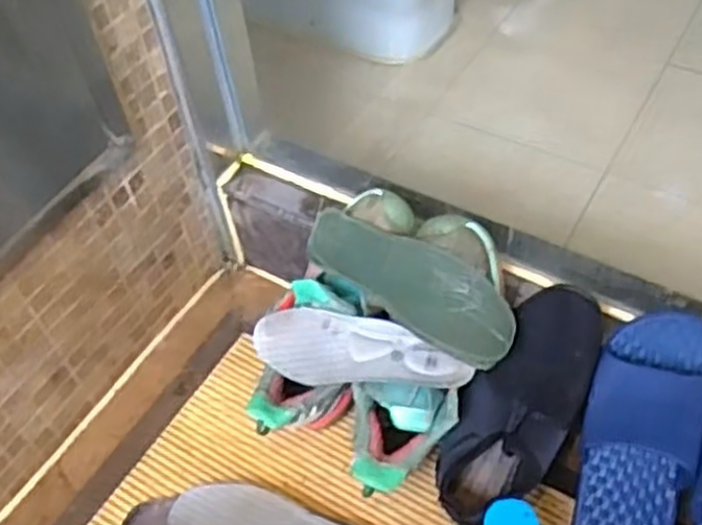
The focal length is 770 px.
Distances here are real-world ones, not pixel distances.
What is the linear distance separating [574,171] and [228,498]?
0.684 meters

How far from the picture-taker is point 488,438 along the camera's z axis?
79.6 cm

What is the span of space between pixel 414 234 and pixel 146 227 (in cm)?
32.9

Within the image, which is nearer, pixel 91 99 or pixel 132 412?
pixel 91 99

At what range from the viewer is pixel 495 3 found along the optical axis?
143.5 centimetres

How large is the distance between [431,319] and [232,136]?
36.7cm

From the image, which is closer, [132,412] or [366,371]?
[366,371]

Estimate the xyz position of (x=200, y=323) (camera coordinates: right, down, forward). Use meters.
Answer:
(-0.200, 0.080, 1.034)

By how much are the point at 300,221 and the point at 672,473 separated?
487mm

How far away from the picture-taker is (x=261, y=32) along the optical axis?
4.460 ft

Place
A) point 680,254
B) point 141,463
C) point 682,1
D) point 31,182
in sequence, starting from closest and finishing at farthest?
point 31,182 → point 141,463 → point 680,254 → point 682,1

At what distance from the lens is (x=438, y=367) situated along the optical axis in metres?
0.759

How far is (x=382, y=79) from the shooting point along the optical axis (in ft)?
4.384

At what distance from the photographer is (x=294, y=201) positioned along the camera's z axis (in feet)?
3.110

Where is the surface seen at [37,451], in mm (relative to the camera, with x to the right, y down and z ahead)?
(-359, 216, 899)

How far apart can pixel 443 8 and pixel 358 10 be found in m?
0.172

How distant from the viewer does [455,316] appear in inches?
30.15

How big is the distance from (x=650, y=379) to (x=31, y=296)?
62.3cm

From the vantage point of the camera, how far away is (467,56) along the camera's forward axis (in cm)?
134.3

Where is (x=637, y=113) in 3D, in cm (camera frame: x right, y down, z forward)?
(45.9, -23.9, 122.4)

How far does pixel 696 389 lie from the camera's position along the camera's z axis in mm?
726

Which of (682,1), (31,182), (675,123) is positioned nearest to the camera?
(31,182)

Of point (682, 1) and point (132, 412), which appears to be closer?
point (132, 412)
